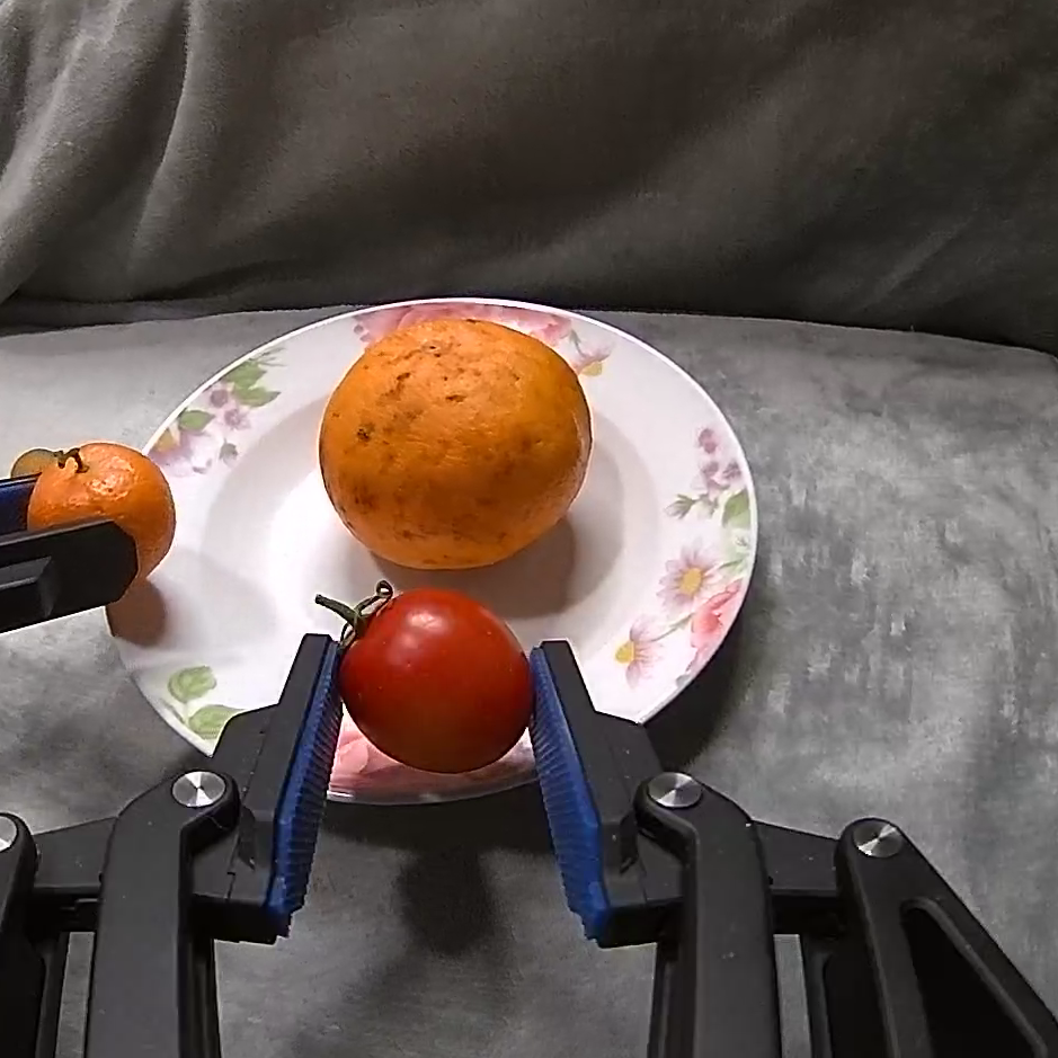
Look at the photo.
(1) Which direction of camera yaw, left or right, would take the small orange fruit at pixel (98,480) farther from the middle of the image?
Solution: right
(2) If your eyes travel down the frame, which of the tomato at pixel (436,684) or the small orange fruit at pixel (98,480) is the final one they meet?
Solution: the tomato
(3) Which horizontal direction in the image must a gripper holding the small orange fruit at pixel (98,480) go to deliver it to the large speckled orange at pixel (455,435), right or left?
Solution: right
